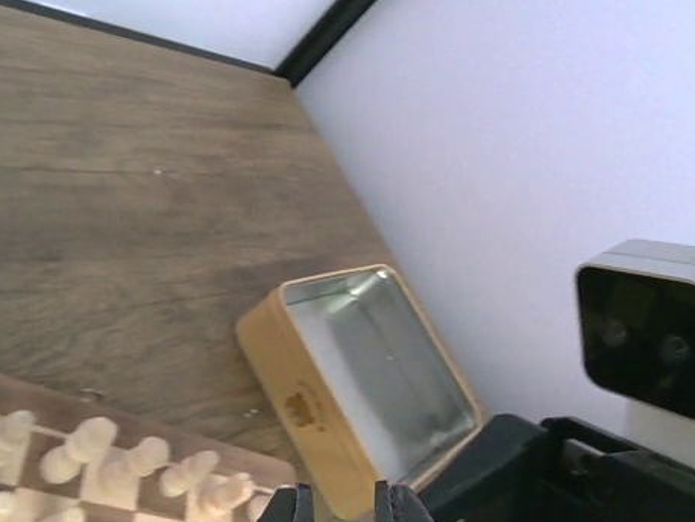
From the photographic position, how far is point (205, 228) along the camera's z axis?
1.710 ft

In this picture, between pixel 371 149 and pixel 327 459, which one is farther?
pixel 371 149

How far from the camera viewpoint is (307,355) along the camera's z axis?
0.431 meters

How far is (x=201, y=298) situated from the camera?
1.540 feet

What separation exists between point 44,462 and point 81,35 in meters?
0.418

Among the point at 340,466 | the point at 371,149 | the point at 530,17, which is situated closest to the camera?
the point at 340,466

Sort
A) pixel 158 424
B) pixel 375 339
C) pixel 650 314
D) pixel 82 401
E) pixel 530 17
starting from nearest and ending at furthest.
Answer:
pixel 650 314, pixel 82 401, pixel 158 424, pixel 375 339, pixel 530 17

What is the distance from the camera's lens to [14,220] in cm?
38.9

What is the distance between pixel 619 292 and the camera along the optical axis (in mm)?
163

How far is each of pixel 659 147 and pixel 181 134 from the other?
0.493 m

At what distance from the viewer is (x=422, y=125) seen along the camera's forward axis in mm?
778

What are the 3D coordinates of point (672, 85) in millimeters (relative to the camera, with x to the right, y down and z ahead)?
(337, -181, 629)

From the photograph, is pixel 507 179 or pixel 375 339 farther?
pixel 507 179

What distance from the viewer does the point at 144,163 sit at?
1.684ft

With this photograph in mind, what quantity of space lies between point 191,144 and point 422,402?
1.109 feet

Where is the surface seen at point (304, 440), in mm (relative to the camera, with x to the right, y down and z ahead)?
(-33, 136, 441)

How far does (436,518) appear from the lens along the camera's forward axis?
161mm

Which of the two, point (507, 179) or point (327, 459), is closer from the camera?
point (327, 459)

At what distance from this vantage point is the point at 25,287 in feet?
1.200

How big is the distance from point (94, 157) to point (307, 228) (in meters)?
0.232

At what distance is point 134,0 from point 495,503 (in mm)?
622

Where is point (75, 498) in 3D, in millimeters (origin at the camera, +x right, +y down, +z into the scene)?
(-137, 119, 288)

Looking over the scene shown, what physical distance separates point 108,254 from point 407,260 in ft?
1.463
